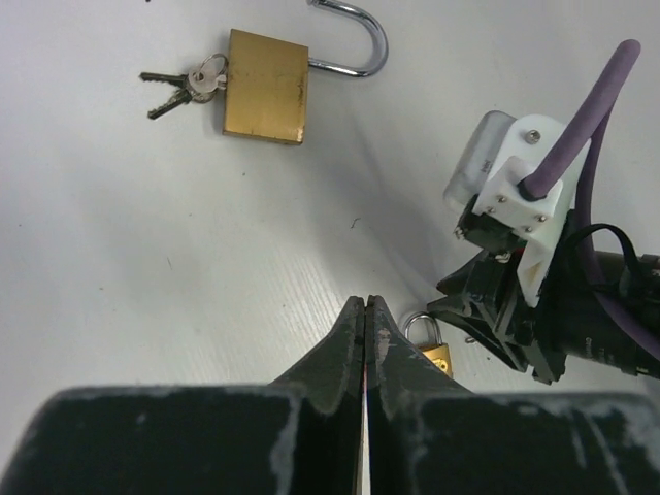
How far are the pincers' tips from the bigger brass padlock at (263,84)? Roughly is fine.
=> About 8 inches.
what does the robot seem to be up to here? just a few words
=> reaching for a small padlock
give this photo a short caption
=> robot grippers above two padlocks
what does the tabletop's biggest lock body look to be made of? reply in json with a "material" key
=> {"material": "brass"}
